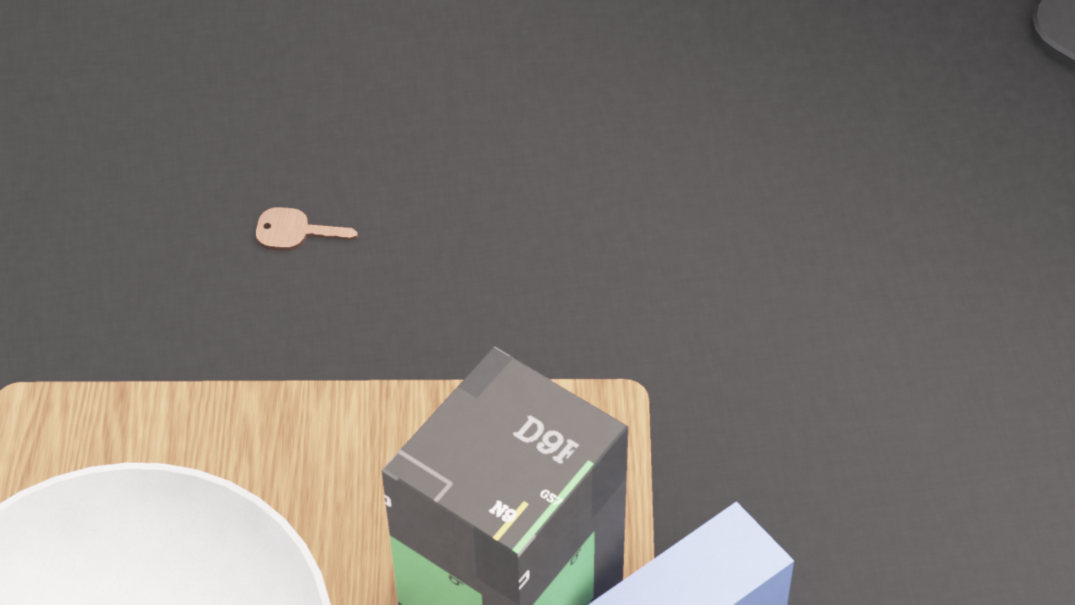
the box at (509, 495) distance from viewpoint = 33.6 inches.
dist the key at (293, 229) to point (390, 0) = 6.3 inches.
the box at (509, 495) / point (1016, 253) distance = 13.7 inches.
point (390, 0) range from camera = 46.9 inches.
direct distance point (249, 555)–point (846, 118) = 15.0 inches.
the key at (293, 229) distance from viewpoint = 43.2 inches.
point (1068, 334) distance to camera = 41.6 inches.
